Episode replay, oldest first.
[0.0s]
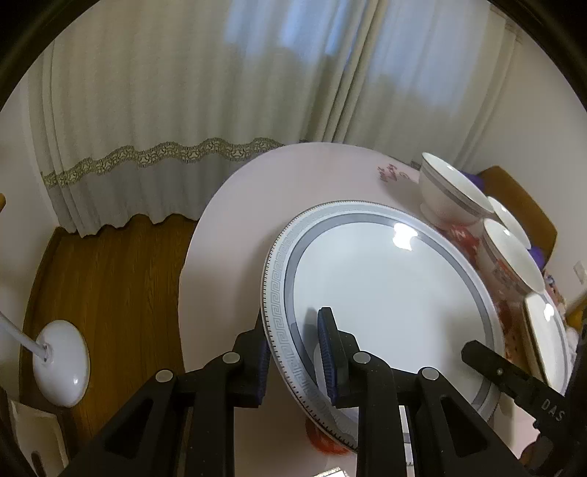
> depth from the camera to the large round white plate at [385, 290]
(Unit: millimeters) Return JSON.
{"result_mm": 182}
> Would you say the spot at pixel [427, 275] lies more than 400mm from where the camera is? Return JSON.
{"result": false}
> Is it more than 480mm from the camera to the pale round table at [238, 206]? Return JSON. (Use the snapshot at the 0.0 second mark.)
{"result": false}
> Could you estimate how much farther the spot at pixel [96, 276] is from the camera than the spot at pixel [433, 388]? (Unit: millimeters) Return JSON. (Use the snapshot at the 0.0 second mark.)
{"result_mm": 824}
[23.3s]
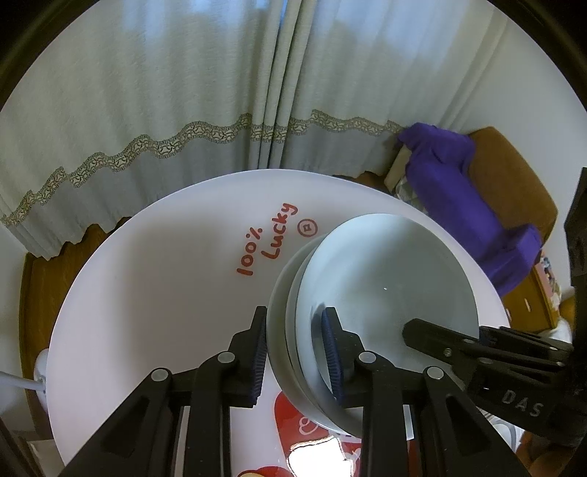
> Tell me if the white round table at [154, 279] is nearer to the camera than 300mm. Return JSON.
{"result": true}
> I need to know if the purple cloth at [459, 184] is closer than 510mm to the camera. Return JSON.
{"result": false}
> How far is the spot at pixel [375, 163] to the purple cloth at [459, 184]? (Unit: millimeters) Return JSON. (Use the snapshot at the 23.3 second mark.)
{"result_mm": 526}
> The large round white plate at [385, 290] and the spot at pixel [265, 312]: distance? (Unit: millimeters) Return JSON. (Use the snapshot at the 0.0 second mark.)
{"result_mm": 114}
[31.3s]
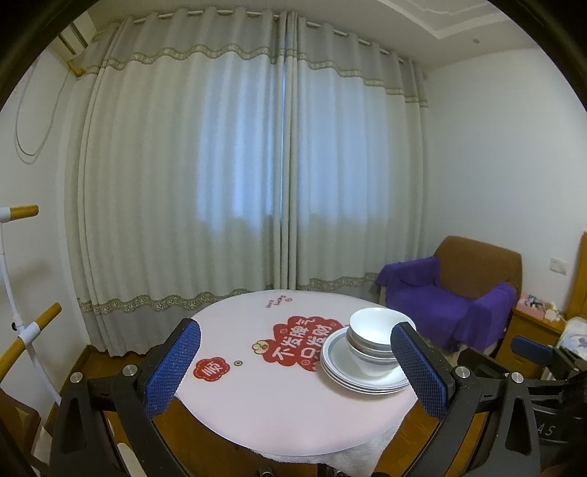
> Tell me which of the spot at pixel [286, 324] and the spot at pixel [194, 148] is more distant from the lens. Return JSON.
{"result": "spot at pixel [194, 148]"}
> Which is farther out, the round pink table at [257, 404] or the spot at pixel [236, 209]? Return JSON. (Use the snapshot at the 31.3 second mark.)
{"result": "spot at pixel [236, 209]"}
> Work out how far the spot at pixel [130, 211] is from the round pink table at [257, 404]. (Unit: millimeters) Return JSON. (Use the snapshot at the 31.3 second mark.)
{"result_mm": 1054}
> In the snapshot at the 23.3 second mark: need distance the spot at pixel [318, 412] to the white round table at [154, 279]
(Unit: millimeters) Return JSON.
{"result_mm": 180}
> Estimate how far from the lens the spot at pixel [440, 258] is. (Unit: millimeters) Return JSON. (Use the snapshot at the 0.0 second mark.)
{"result_mm": 206}
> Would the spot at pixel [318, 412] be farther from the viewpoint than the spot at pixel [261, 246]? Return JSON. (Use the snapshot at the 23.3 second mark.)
{"result": false}
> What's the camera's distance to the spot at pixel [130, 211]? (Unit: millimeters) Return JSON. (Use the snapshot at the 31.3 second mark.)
{"result_mm": 897}
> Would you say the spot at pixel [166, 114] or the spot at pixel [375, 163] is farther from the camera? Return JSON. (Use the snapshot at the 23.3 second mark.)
{"result": "spot at pixel [375, 163]"}
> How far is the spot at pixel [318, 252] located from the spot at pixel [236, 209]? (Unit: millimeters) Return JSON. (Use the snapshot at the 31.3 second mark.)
{"result_mm": 505}
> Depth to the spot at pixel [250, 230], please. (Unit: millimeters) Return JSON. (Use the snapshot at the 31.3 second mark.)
{"result_mm": 1130}
